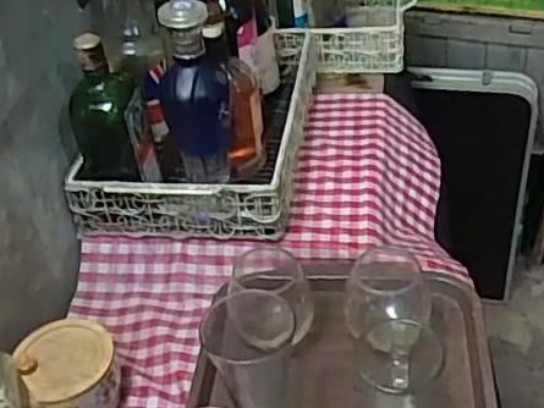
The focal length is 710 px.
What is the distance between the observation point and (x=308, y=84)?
1.049 meters

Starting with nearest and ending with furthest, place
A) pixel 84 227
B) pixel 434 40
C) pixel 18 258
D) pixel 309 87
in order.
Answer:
1. pixel 18 258
2. pixel 84 227
3. pixel 309 87
4. pixel 434 40

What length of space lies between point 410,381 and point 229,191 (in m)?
0.289

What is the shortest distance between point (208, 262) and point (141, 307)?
9.3 centimetres

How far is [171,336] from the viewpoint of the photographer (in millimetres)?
785

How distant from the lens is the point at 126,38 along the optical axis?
33.72 inches

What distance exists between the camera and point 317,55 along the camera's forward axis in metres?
1.102

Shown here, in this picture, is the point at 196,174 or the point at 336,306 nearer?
the point at 336,306

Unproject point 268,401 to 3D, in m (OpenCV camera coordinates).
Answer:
(-0.003, 0.196, 0.703)

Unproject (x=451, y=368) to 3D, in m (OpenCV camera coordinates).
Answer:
(0.182, 0.166, 0.706)

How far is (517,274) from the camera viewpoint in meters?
1.650

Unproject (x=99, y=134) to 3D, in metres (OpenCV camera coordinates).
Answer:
(-0.192, -0.077, 0.803)

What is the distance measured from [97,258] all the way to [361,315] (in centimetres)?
33.1

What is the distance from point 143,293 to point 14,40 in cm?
31.3

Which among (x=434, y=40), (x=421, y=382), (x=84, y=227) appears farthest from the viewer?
(x=434, y=40)

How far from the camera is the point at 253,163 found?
0.936 meters

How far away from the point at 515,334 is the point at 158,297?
1034mm

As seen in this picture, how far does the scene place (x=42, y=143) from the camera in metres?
0.810

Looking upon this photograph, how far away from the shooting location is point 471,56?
53.72 inches

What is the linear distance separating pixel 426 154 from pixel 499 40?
447 millimetres

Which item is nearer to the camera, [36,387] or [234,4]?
[36,387]

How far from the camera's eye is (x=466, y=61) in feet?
4.496

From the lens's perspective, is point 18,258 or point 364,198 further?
point 364,198
